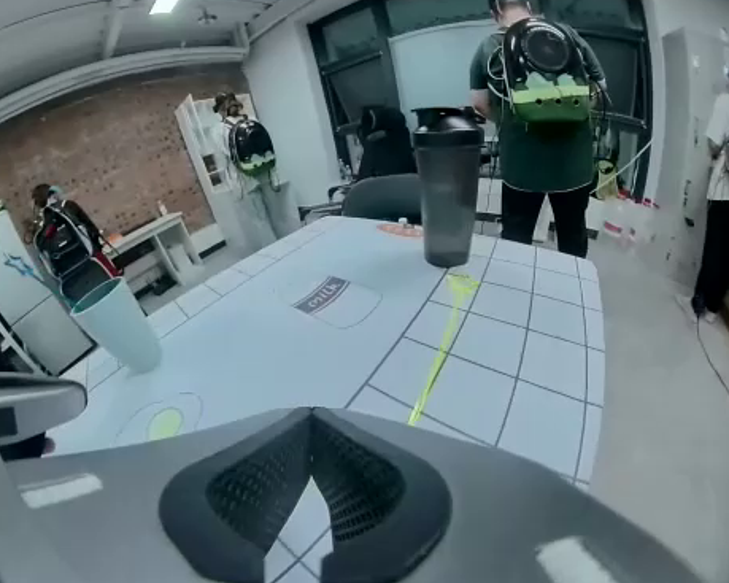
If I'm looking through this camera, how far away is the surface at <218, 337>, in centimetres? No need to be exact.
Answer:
28 cm
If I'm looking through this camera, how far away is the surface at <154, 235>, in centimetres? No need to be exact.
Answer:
181 cm
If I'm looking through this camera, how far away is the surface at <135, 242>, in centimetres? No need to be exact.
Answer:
166 cm
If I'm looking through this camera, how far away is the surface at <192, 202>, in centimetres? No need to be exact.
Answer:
248 cm
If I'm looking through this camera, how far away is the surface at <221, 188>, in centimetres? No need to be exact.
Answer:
254 cm
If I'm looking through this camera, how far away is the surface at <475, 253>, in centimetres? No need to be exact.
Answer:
38 cm
